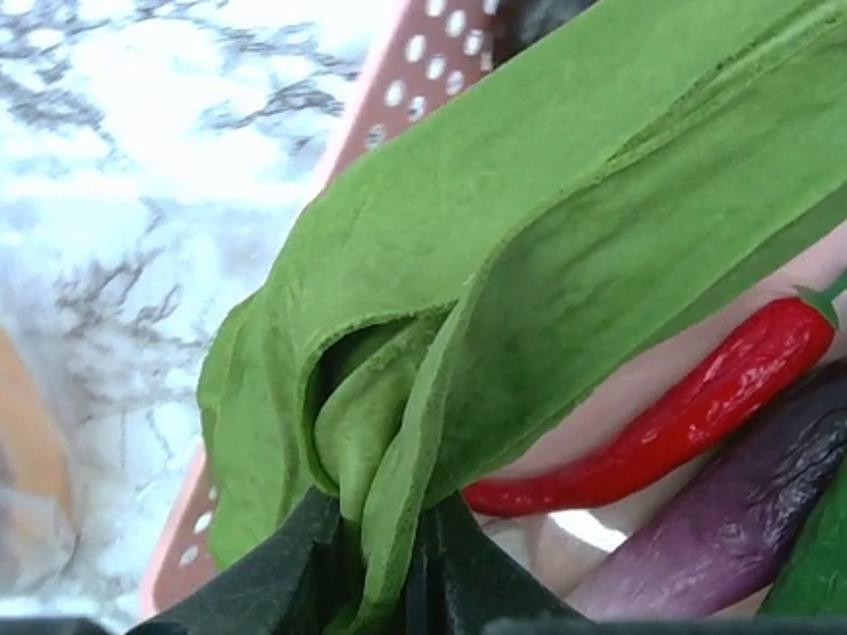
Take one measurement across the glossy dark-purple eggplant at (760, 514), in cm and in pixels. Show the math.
True size ≈ 3.4 cm
Edge pixels: (711, 461), (791, 546)
Size in pixels = √((791 - 711)² + (546 - 461)²) = 117 px
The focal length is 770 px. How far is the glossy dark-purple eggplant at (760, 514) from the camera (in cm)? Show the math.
Distance from the camera = focal length × true size / size in pixels = 770 × 3.4 / 117 = 22.4 cm
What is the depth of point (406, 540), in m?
0.099
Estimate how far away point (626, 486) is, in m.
0.258
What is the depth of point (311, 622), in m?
0.077
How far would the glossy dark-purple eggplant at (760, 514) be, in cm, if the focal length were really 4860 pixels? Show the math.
Distance from the camera = focal length × true size / size in pixels = 4860 × 3.4 / 117 = 141.2 cm
